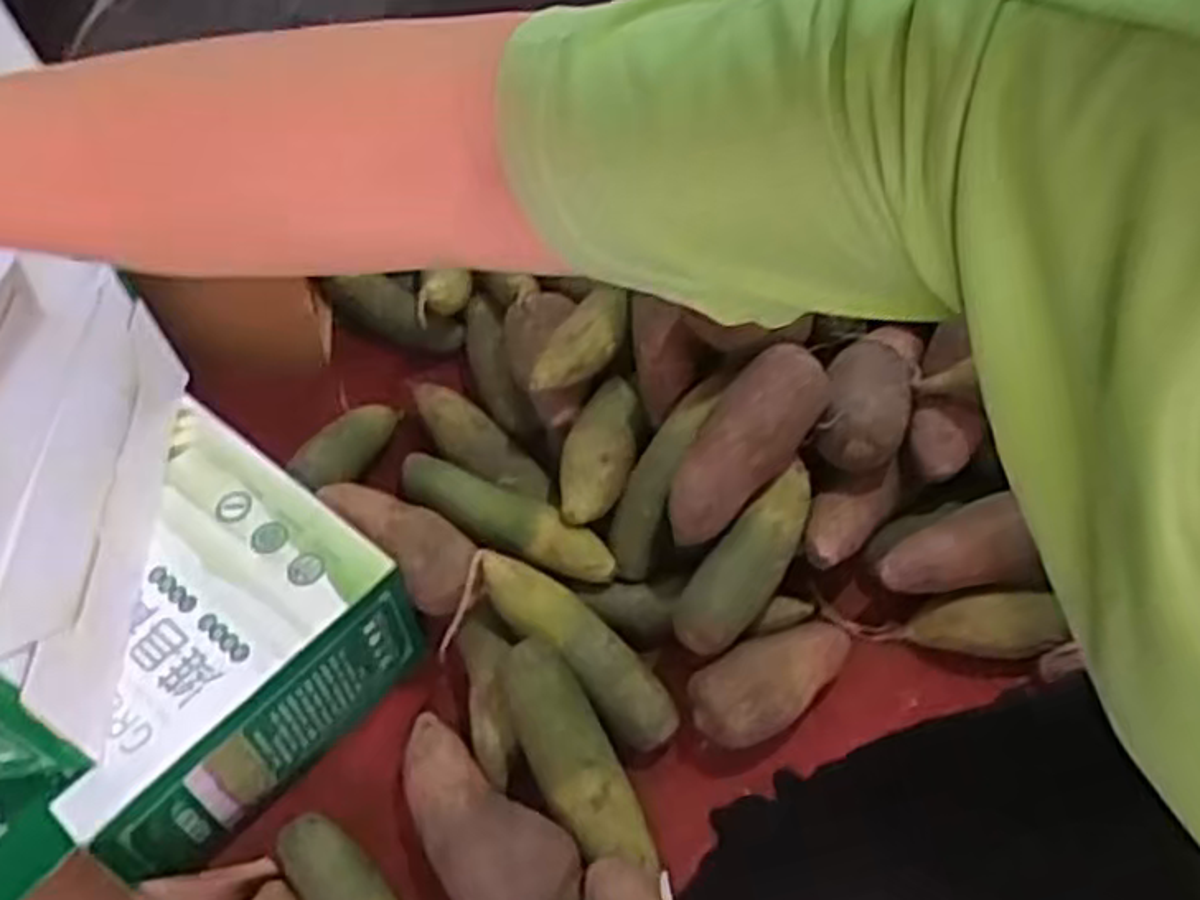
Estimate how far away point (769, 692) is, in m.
0.809
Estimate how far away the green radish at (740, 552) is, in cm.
84.1
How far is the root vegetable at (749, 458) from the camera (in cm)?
83.7
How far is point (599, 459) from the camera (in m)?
0.888
